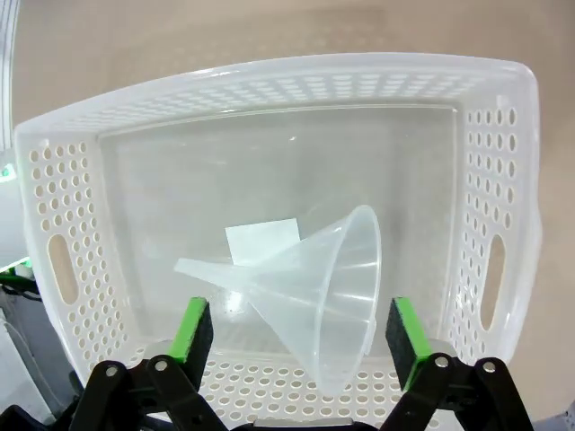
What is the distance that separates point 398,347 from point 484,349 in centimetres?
7.9

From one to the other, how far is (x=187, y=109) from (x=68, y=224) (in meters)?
0.122

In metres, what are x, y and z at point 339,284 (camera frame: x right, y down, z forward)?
(0.034, 0.043, 0.216)

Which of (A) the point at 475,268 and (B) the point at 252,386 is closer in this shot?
(A) the point at 475,268

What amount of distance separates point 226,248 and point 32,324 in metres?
2.220

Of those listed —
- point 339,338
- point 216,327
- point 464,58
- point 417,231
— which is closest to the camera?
point 464,58

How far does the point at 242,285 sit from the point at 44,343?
223.4 centimetres

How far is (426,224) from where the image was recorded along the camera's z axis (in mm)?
199

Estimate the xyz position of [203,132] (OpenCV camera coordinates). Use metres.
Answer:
(-0.057, -0.060, 0.209)

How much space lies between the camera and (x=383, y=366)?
8.92 inches

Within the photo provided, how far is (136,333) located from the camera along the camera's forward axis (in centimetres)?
26.8

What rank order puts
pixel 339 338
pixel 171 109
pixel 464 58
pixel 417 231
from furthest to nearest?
1. pixel 339 338
2. pixel 417 231
3. pixel 171 109
4. pixel 464 58

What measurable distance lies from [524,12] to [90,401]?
302mm

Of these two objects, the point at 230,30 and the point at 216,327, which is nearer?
the point at 230,30

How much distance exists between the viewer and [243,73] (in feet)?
0.399

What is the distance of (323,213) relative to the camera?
20.9 centimetres

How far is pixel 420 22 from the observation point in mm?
165

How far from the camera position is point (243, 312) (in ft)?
0.787

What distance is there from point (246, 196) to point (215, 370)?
0.141 meters

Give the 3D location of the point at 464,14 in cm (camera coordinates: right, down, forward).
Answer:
(11.4, -13.3, 15.7)

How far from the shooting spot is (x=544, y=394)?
215 mm

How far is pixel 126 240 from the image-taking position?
0.800 feet

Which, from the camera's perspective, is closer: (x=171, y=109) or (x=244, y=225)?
(x=171, y=109)
